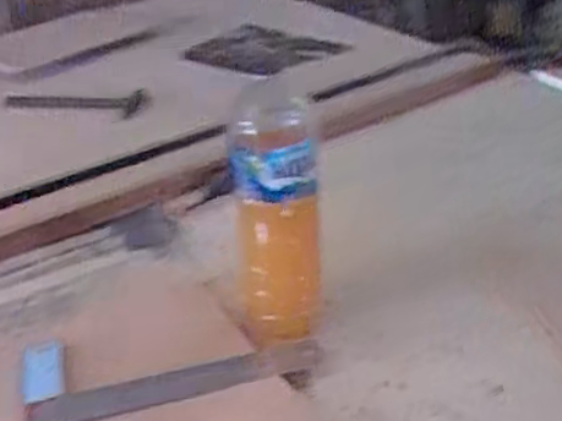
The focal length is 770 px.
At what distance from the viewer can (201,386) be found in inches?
30.24

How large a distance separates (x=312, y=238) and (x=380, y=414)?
18.6 cm

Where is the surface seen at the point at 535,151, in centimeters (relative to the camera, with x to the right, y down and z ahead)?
(38.4, -9.0, 116.5)

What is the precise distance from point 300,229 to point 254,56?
0.212 metres

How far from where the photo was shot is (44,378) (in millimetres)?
883

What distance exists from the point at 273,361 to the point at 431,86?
0.816 metres

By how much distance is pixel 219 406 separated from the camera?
74.5 cm

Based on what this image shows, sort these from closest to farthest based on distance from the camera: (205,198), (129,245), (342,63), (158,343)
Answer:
(158,343), (129,245), (205,198), (342,63)

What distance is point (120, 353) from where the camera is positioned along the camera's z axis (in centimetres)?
89.9

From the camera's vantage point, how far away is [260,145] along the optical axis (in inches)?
29.30

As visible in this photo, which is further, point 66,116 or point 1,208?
point 66,116

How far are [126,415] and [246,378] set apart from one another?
121 mm

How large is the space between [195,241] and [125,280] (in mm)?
99

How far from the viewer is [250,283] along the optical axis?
0.838 m

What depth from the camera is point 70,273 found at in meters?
0.997

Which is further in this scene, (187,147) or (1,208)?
(187,147)

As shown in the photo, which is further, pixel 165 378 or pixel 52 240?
pixel 52 240

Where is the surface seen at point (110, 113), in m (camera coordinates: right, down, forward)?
(-0.335, -0.191, 1.513)

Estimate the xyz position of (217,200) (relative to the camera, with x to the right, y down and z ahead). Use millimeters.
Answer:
(-94, -15, 1134)

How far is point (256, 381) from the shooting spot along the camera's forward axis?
76.6cm

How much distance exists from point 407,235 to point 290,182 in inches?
9.95

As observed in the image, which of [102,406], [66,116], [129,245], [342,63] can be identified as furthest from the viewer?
[66,116]

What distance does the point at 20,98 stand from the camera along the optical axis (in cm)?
156.4
